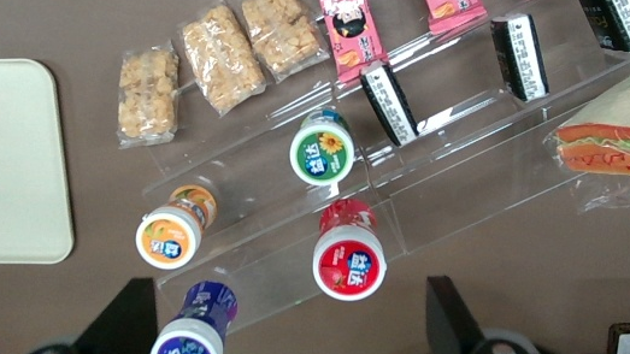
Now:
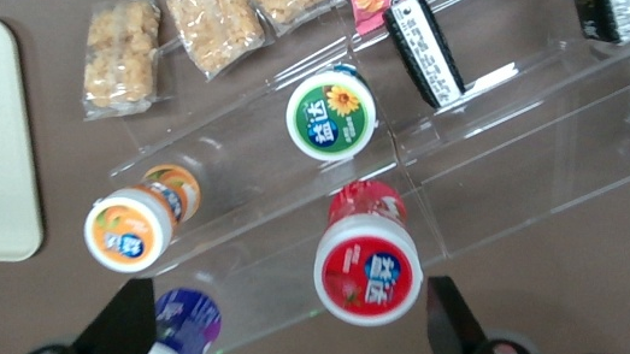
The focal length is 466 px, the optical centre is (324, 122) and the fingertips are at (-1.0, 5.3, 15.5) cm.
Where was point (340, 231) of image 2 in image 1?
[330, 237]
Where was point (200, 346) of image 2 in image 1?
[225, 322]
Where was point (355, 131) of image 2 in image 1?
[340, 165]
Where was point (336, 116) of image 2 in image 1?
[326, 154]
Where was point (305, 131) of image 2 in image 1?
[303, 165]
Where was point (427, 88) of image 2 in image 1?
[391, 131]
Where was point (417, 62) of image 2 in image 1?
[384, 113]
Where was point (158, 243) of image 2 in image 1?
[192, 247]
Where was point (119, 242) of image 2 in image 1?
[162, 247]
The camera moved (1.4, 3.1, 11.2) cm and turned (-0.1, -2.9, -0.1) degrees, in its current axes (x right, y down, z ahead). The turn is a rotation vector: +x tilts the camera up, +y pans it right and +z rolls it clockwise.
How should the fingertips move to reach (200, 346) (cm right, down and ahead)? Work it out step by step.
Same point in image 1: (225, 322)
Lens distortion: small
Without the rotation = (225, 322) rotated by (0.1, 2.9, 0.1) degrees = (249, 319)
Parallax in x = 249 − 200 = 49 px
Pixels from centre = 249 − 324 = -75 px
Depth = (focal length × move right − pixels from centre × move ahead) ÷ parallax = (466 × 1.4 − (-75) × 11.2) ÷ 49 = (652.4 − (-840)) ÷ 49 = 1492.4 ÷ 49 = 30.5 cm
Right of the camera ≈ -8.2 cm
Down from the camera ≈ 14.8 cm
From the fingertips = (right, down, depth) − fingertips = (-8.2, 14.8, 30.5) − (-1.0, 5.3, 15.5) = (-7.2, 9.5, 15.0) cm
If I closed now, would that point be between the fingertips? no
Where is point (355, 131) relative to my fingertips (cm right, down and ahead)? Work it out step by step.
Same point in image 1: (340, 165)
Lens distortion: small
Without the rotation = (340, 165) rotated by (0.1, 2.9, 0.1) degrees = (364, 164)
Parallax in y = 164 − 131 = 33 px
Pixels from centre = 164 − 122 = 42 px
Depth = (focal length × move down − pixels from centre × move ahead) ÷ parallax = (466 × 3.1 − 42 × 11.2) ÷ 33 = (1444.6 − 470.4) ÷ 33 = 974.2 ÷ 33 = 29.5 cm
Right of the camera = (x − centre x) × depth ÷ focal length = (355 − 324) × 29.5 ÷ 466 = 2.0 cm
Down from the camera = (y − centre y) × depth ÷ focal length = (131 − 122) × 29.5 ÷ 466 = 0.6 cm
From the fingertips = (right, down, depth) − fingertips = (2.0, 0.6, 29.5) − (-1.0, 5.3, 15.5) = (3.0, -4.7, 14.0) cm
If I closed now, would that point be between the fingertips? no
